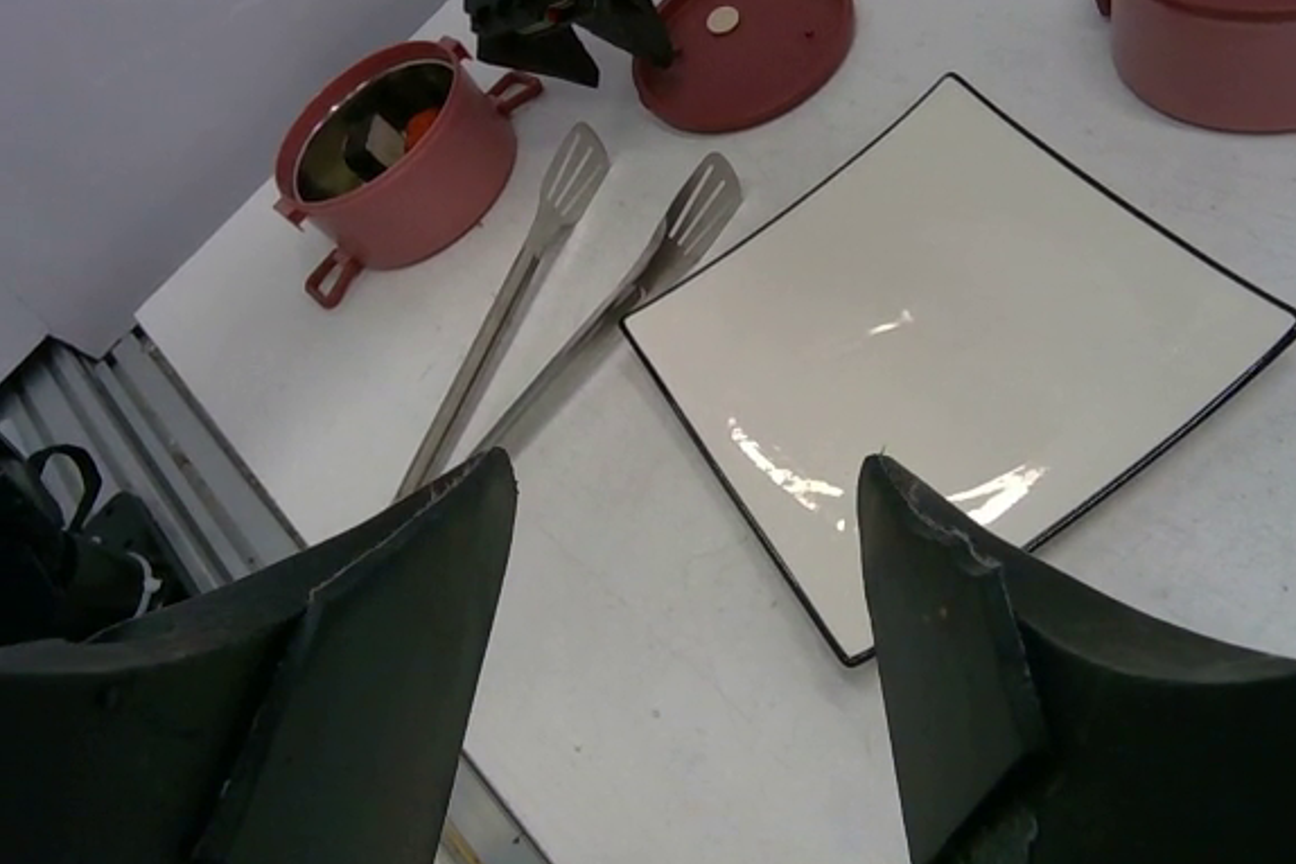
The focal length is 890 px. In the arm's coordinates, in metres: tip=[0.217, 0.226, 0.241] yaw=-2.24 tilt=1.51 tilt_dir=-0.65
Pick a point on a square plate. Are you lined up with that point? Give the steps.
Square plate: pixel (958, 310)
Where the gripper would land if lowered vertically: (932, 758)
Error right in the image ≈ 0.039 m
Error up in the image ≈ 0.180 m
Image right, in the arm's axes = (cos(yaw), sin(yaw)) = (cos(-2.24), sin(-2.24)) = (-0.620, -0.784)
Image up, in the arm's axes = (-sin(yaw), cos(yaw)) = (0.784, -0.620)
Move = error right · image right + error up · image up = 0.039 · (-0.620, -0.784) + 0.180 · (0.784, -0.620) = (0.117, -0.142) m
New position = tip + move = (0.217, 0.226) + (0.117, -0.142) = (0.334, 0.084) m
Distance to move = √(0.117² + (-0.142)²) = 0.184 m
Lined up (within 0.02 m)? 0.184 ≥ 0.02, so no
